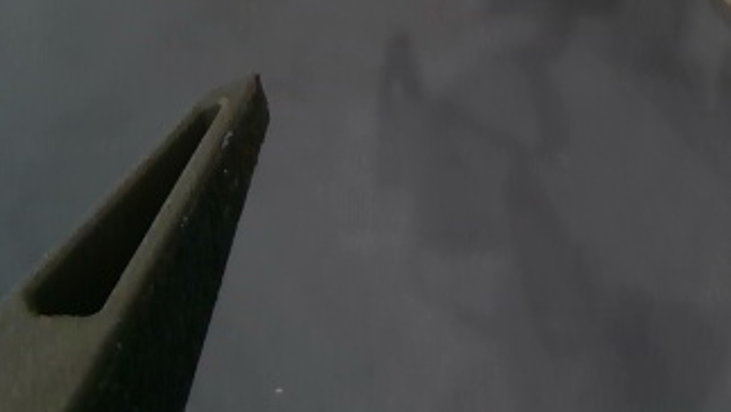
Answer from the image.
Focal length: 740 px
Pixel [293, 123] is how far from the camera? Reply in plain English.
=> Relative to the camera, pixel [293, 123] sits at a depth of 0.24 meters.
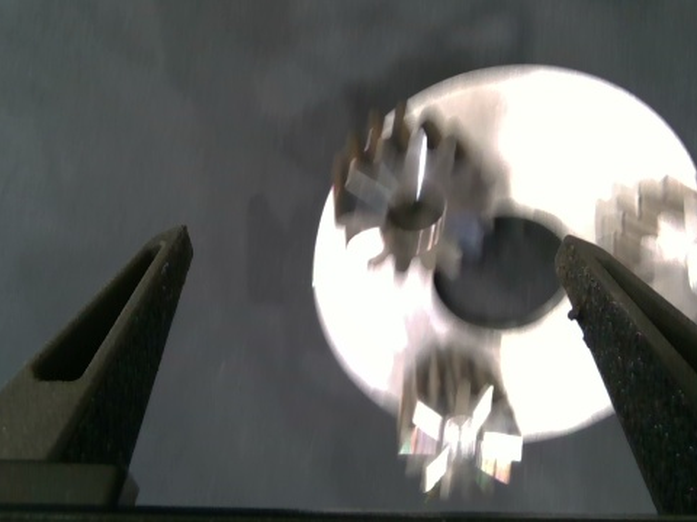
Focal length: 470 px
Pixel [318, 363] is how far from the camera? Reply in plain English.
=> Relative to the camera, pixel [318, 363] sits at a depth of 0.20 meters.
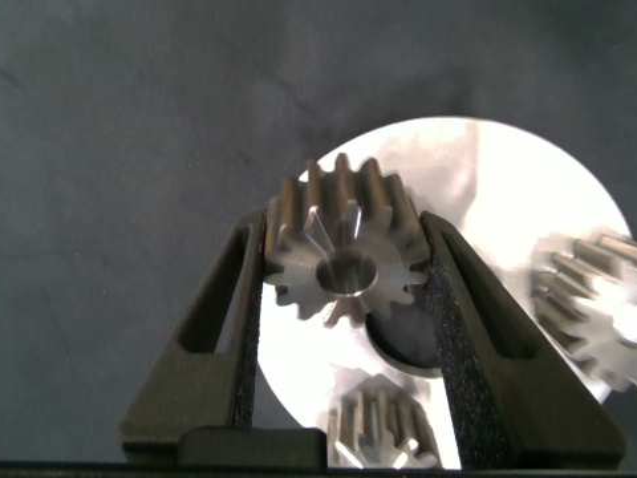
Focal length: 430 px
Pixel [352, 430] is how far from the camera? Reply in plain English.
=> Relative to the camera, pixel [352, 430] sits at a depth of 0.16 meters.
